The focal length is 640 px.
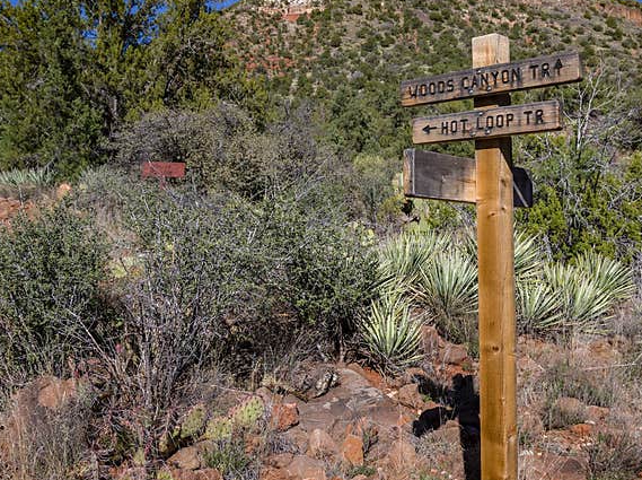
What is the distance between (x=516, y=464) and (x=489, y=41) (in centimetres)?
231

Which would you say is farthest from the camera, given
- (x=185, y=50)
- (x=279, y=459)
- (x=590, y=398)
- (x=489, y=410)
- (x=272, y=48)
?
(x=272, y=48)

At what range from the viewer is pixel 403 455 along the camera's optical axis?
412 centimetres

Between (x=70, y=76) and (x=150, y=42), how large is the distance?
2.89 meters

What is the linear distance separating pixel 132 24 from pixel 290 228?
43.6 ft

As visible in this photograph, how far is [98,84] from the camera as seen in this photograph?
15.3 metres

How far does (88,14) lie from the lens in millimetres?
16680

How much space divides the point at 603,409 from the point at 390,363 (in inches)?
70.3

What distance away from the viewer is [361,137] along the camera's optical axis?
775 inches

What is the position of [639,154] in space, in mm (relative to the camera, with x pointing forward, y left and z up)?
(8798, -4446, 1199)

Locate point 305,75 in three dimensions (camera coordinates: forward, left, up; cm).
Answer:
(3440, 82, 874)

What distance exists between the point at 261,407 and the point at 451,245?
4305mm

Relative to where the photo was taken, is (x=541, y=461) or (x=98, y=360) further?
(x=98, y=360)

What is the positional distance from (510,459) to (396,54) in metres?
33.7

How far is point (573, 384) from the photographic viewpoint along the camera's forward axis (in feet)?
16.8

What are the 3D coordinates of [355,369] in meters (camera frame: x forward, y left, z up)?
(5.73, -0.32, -1.17)

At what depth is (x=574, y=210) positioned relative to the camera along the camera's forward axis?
8195 millimetres

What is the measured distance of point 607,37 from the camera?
37695mm

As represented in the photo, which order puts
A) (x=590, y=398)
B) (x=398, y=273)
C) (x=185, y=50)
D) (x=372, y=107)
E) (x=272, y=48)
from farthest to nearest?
(x=272, y=48), (x=372, y=107), (x=185, y=50), (x=398, y=273), (x=590, y=398)

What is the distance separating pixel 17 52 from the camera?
16450 mm

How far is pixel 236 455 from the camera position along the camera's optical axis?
4014 mm

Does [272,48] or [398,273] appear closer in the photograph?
[398,273]

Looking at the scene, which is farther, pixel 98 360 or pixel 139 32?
pixel 139 32
